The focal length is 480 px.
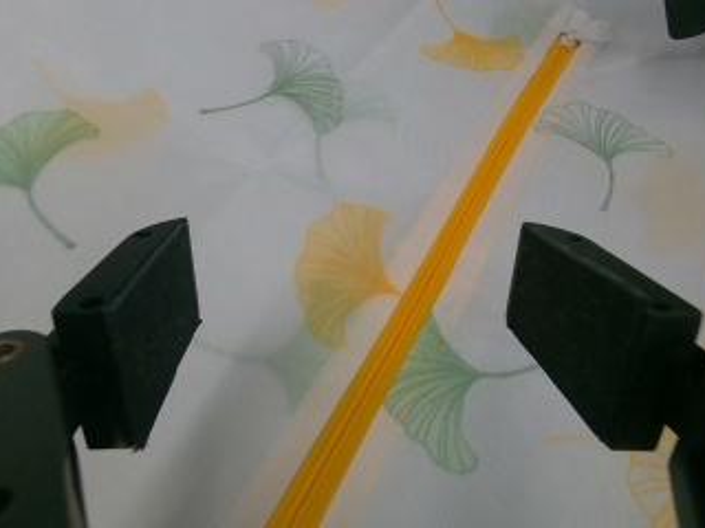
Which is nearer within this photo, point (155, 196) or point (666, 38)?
point (155, 196)

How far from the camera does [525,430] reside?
0.147m

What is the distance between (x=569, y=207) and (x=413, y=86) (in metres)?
0.084

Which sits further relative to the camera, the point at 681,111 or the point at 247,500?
the point at 681,111

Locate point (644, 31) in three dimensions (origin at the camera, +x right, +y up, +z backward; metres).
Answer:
(0.161, 0.129, -0.274)

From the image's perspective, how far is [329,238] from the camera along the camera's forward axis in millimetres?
168

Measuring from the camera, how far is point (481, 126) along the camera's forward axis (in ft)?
0.689

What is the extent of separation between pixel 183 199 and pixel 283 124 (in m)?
0.052

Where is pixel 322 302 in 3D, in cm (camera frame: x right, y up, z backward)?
(-1.0, -1.3, -15.6)

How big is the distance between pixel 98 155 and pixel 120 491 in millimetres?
113

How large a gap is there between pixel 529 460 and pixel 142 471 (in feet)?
0.358

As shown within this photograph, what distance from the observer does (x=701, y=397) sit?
2.82 inches

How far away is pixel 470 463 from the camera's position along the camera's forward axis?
139 mm

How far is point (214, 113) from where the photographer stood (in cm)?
18.6

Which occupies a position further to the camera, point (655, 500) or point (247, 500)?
point (655, 500)

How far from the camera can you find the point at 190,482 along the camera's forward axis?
122 mm

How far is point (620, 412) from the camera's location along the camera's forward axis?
0.080 meters
